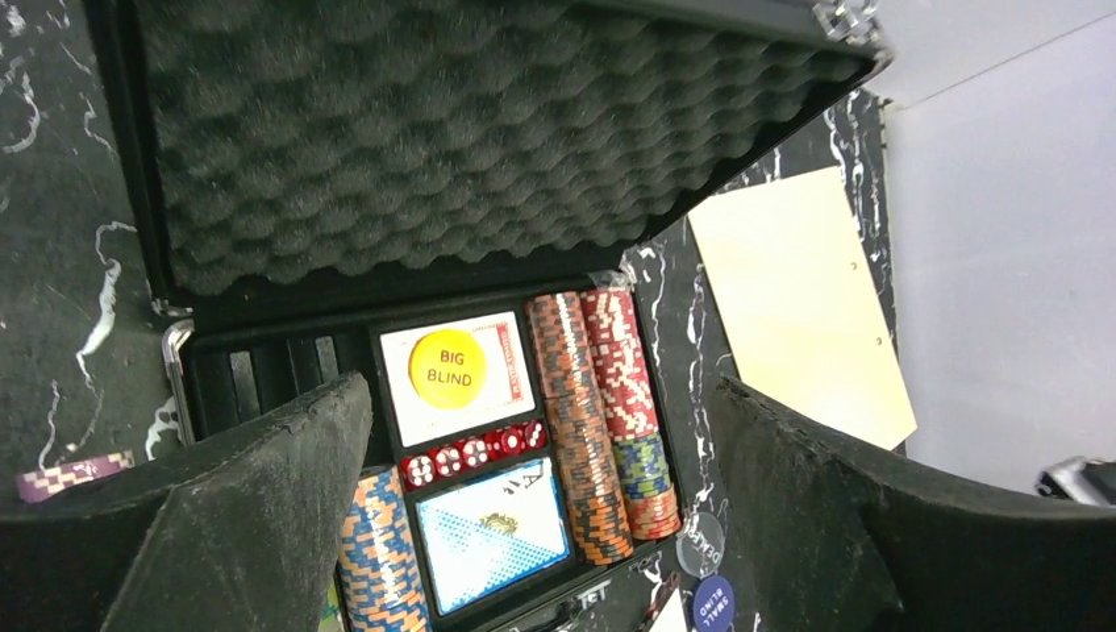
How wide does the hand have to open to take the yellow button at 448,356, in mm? The span of the yellow button at 448,356 from edge to edge is 47 mm.
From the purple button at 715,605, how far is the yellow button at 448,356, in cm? The distance from the purple button at 715,605 to the yellow button at 448,356 is 30.9 cm.
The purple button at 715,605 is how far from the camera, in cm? The camera sees the purple button at 715,605 at a depth of 45.9 cm.
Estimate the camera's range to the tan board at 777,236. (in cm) The tan board at 777,236 appears at a camera distance of 56.5 cm.
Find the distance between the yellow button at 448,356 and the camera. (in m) The yellow button at 448,356 is at a depth of 0.344 m.
